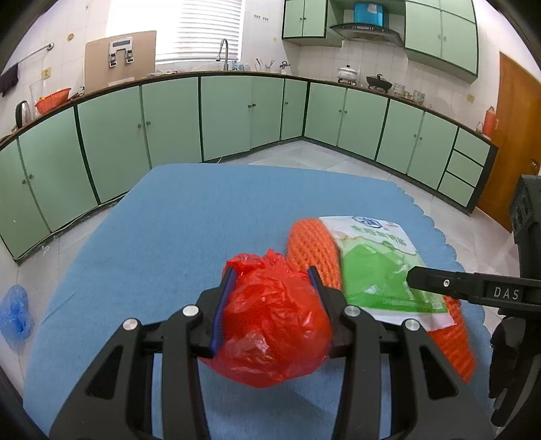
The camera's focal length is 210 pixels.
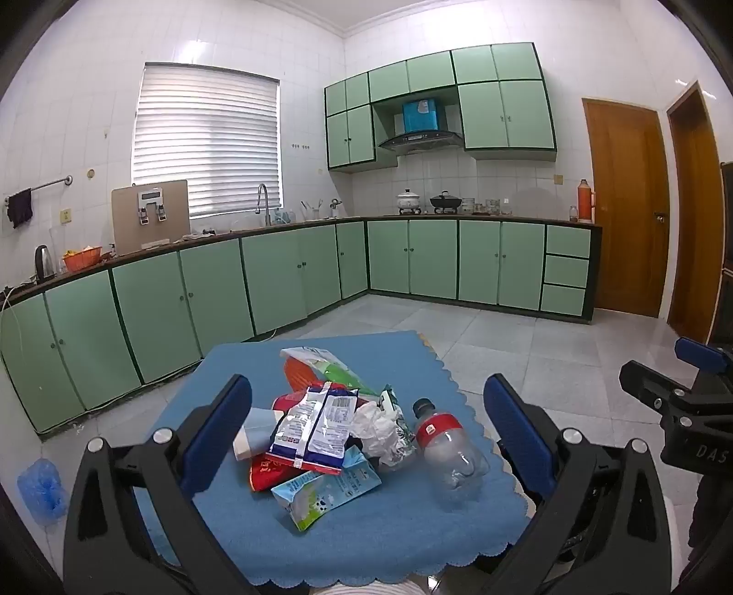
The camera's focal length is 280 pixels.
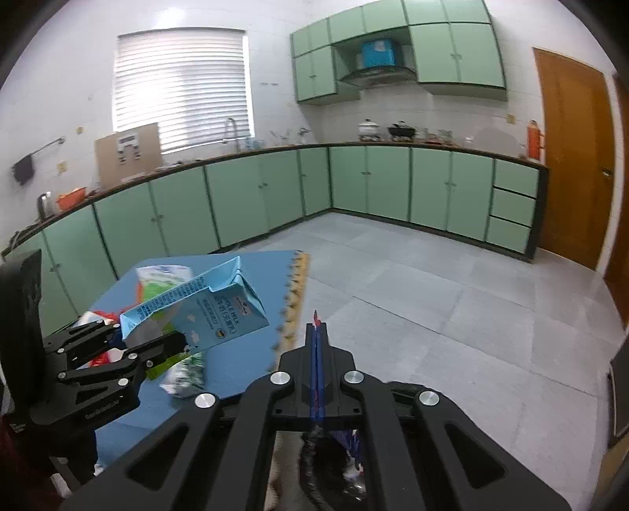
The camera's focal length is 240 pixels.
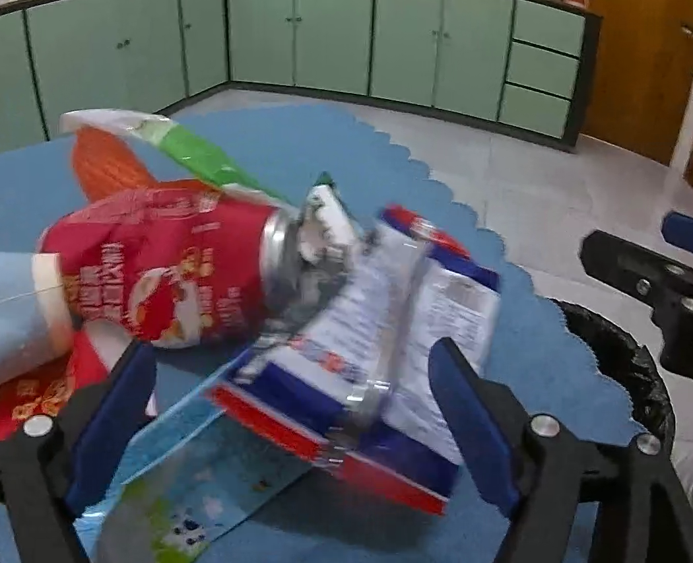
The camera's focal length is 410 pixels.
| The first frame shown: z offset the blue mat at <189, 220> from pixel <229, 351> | 19.8 centimetres. |
